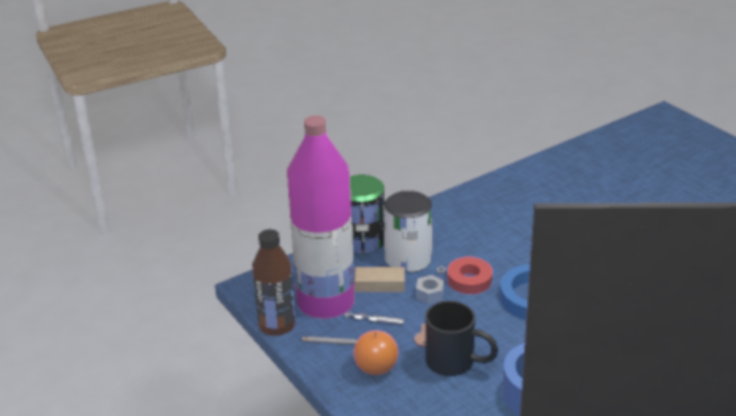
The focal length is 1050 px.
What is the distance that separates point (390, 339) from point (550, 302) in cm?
45.9

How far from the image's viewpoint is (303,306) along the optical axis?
1.57m

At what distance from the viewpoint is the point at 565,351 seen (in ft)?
3.46

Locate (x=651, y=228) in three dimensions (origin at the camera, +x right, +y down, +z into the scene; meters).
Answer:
(0.258, 0.018, 0.969)

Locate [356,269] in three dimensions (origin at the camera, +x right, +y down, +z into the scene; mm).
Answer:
(-17, 94, 1622)

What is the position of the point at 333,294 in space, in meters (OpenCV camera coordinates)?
(-0.051, 0.127, 1.541)

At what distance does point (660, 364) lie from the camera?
106.1 centimetres

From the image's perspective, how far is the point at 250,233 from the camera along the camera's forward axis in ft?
9.43

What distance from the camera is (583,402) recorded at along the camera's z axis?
1.09 meters

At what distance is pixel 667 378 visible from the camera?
1.07 metres

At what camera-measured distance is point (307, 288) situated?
1.54m

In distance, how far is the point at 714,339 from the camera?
1.04 meters

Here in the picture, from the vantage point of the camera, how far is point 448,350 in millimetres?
1431
